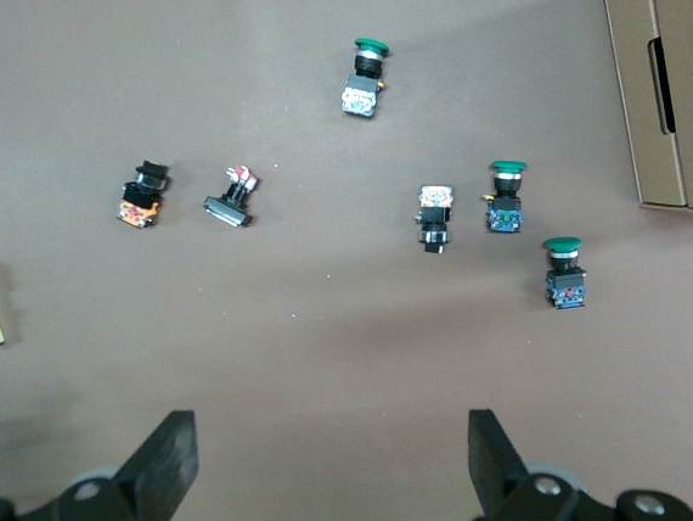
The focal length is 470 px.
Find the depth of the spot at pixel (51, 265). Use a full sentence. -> From where the picture was taken, the spot at pixel (51, 265) is about 606 mm away.
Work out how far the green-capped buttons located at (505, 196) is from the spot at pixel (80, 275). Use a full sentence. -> Going straight from the green-capped buttons located at (505, 196) to the spot at pixel (80, 275) covers 531 mm.
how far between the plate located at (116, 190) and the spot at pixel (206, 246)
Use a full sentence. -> The camera can't see the plate from here.
